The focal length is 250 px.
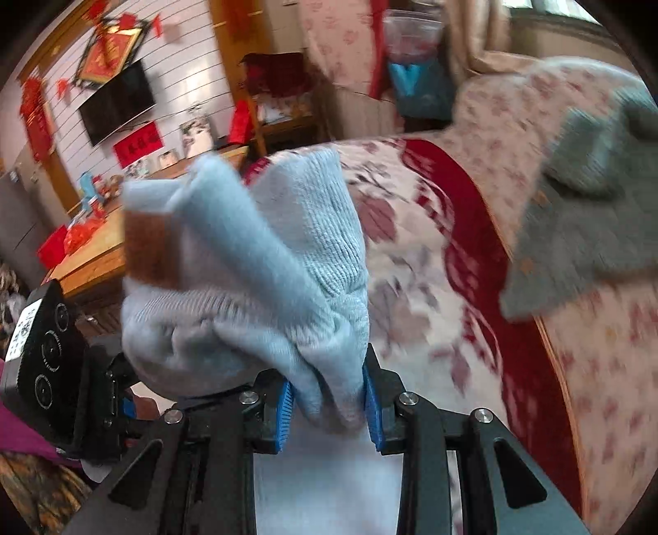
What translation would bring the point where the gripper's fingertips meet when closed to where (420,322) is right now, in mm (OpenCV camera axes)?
(134, 23, 213)

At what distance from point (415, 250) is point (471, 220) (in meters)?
0.127

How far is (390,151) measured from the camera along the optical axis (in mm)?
473

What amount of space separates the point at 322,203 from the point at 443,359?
287 mm

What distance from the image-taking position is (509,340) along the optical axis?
299 millimetres

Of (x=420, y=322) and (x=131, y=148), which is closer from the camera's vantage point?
(x=420, y=322)

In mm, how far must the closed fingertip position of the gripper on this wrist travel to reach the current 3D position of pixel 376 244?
290

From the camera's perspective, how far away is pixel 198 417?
0.220 feet

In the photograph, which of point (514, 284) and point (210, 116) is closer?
point (514, 284)

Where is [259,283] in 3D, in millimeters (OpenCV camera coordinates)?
(-22, 1, 81)

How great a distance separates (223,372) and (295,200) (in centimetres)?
7.7

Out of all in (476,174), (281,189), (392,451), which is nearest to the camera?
(392,451)

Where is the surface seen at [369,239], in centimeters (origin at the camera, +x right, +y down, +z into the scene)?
(6.8, -6.6, 39.2)

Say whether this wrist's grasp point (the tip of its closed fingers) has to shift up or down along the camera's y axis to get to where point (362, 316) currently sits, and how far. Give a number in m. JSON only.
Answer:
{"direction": "up", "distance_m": 0.022}

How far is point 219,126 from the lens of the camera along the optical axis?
4.802 ft

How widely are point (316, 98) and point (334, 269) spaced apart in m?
1.506

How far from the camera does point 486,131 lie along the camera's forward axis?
1.302 feet

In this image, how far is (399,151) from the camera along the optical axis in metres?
0.473

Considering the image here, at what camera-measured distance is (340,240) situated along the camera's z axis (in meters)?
0.096

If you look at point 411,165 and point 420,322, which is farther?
point 411,165

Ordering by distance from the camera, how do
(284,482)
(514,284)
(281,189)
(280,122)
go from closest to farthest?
1. (281,189)
2. (284,482)
3. (514,284)
4. (280,122)

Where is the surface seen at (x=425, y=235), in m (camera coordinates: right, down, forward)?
(0.163, -0.076, 0.392)

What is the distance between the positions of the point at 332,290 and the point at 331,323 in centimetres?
1.3

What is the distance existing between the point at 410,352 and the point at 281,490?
230 mm

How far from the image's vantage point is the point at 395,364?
29.3 cm

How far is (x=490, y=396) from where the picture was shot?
25.1 centimetres

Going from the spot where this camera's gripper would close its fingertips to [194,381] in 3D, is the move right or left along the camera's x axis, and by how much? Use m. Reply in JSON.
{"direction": "left", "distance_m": 0.062}
